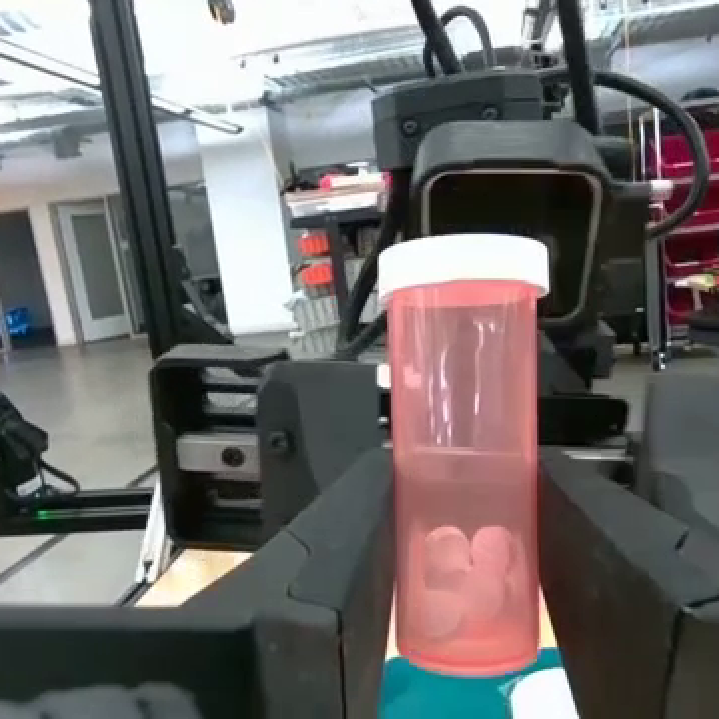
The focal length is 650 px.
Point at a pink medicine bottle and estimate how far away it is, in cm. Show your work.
Pixel: (462, 280)
Endpoints: (464, 234), (464, 674)
Size in pixels = 674 - 234 = 440 px
Physical size ~ 5.9 cm
Distance from the camera = focal length * physical size / size in pixels = 650 * 5.9 / 440 = 8.7 cm
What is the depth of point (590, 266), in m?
0.170
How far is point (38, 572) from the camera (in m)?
2.496
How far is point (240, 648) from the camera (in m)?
0.035
